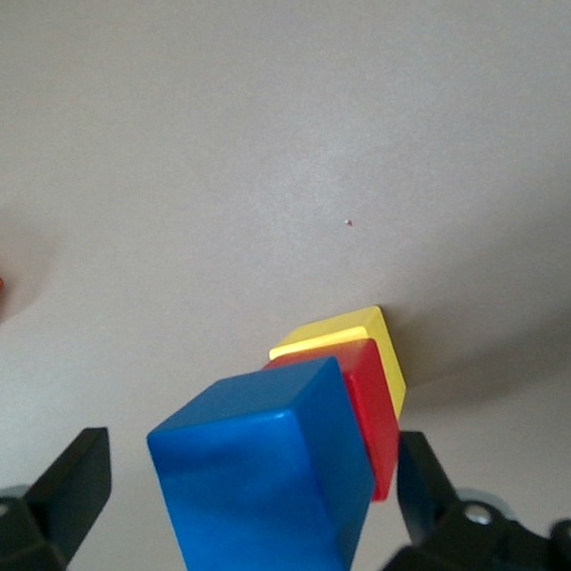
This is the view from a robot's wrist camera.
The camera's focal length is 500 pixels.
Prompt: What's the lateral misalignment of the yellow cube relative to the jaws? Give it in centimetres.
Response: Right: 4.3 cm

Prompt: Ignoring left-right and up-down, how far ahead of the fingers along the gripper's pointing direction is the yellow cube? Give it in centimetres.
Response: 7.4 cm

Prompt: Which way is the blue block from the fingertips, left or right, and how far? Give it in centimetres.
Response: Right: 0.2 cm

